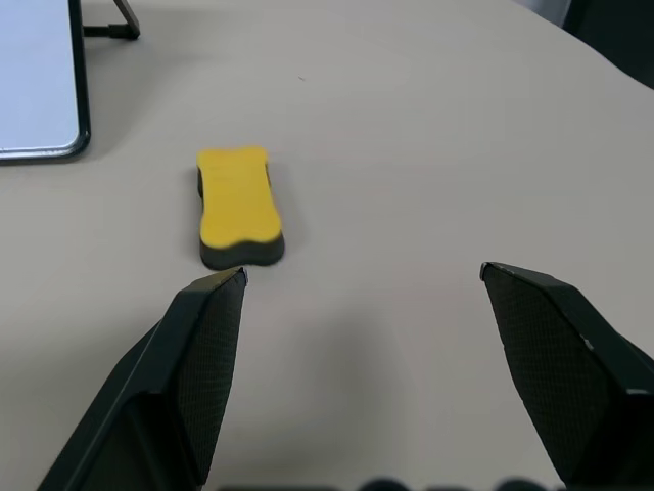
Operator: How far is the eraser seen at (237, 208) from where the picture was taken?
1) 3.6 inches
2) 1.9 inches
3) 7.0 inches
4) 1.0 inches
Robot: 3) 7.0 inches
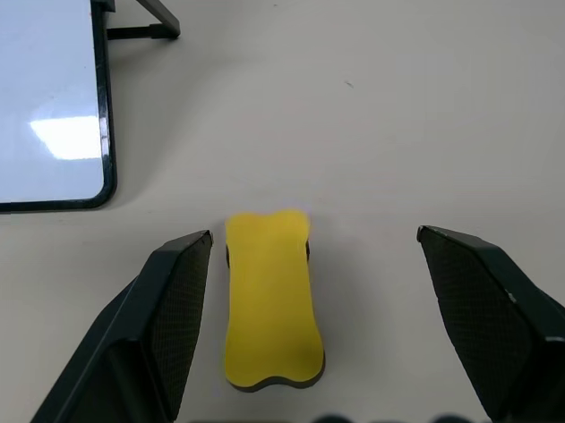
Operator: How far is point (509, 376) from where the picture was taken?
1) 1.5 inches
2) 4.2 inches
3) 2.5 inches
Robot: 3) 2.5 inches
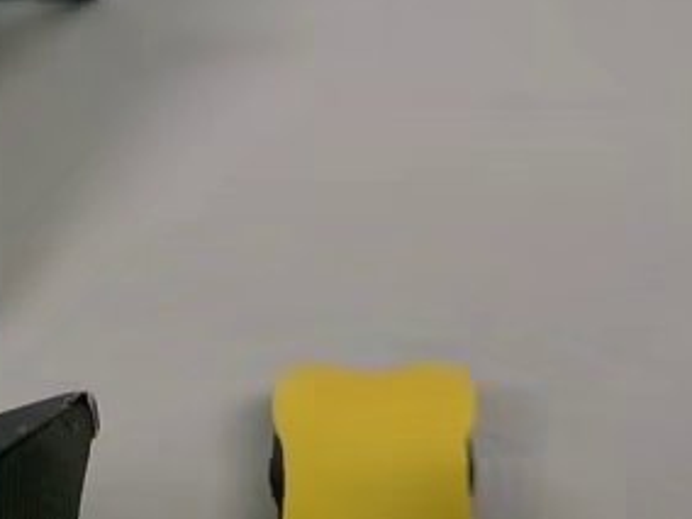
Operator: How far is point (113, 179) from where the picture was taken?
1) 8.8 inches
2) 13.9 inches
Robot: 1) 8.8 inches
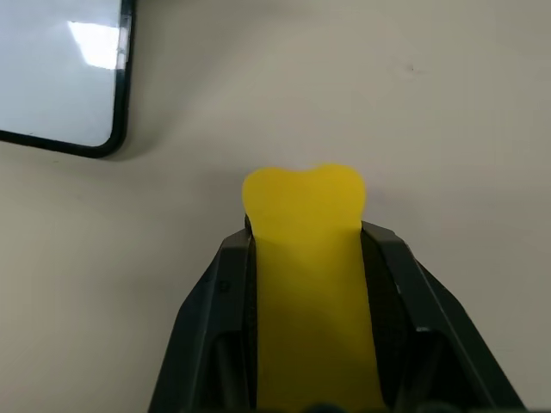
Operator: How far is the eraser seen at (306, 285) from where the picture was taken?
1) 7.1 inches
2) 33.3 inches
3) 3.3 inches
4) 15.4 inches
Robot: 3) 3.3 inches
